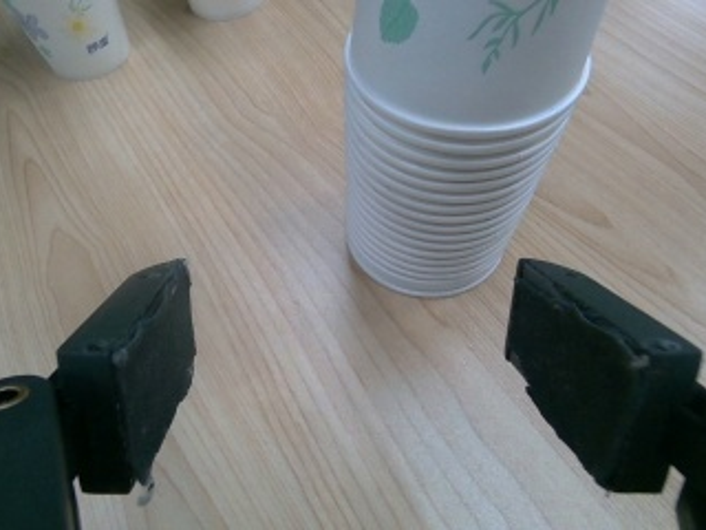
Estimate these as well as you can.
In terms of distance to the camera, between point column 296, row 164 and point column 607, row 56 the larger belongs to point column 607, row 56.
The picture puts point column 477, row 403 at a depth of 18.8 centimetres.
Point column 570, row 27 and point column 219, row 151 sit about 18.7 centimetres from each other.
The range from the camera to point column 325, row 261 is 22.0 centimetres.
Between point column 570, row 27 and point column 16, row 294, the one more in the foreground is point column 570, row 27.
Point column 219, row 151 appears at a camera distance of 25.7 centimetres.
